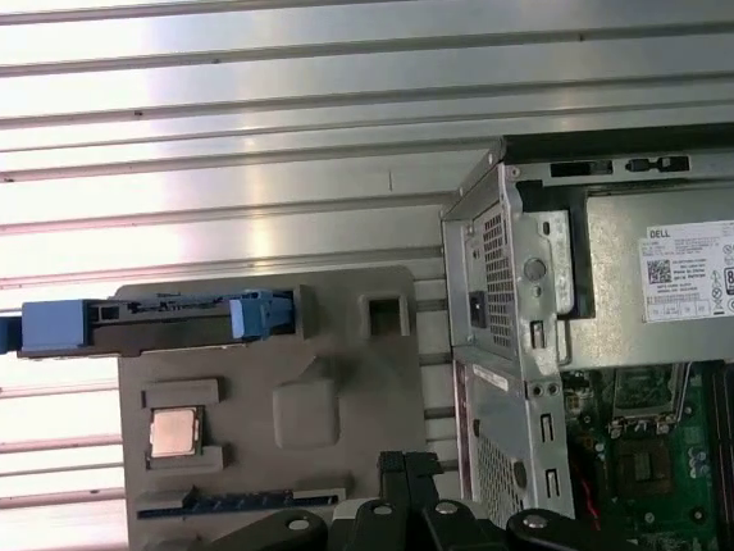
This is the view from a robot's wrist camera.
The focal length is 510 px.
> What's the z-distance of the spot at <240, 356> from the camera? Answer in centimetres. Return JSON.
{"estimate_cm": 36.7}
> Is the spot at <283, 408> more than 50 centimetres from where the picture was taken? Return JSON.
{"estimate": false}
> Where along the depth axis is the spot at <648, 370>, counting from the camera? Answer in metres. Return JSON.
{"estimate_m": 0.360}
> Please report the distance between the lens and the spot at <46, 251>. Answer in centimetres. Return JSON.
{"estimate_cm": 37.9}
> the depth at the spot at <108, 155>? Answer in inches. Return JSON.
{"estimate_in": 15.1}
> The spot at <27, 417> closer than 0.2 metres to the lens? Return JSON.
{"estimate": false}
